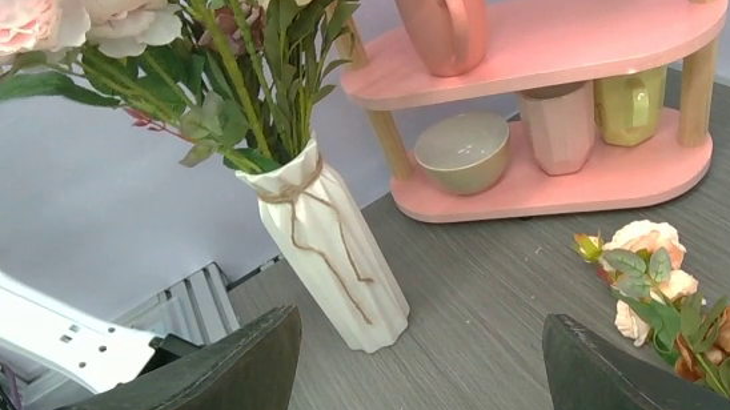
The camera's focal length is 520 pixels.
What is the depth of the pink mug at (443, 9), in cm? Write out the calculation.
Actual size ≈ 7.6 cm
Edge pixels: (401, 18), (483, 1)
Apparent size = √((483 - 401)² + (18 - 1)²) = 84 px
Depth = focal length · actual size / apparent size = 520 · 7.6 / 84 = 47.0 cm
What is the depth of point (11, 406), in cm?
65.2
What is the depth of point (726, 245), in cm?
51.9
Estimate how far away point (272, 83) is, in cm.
38.4
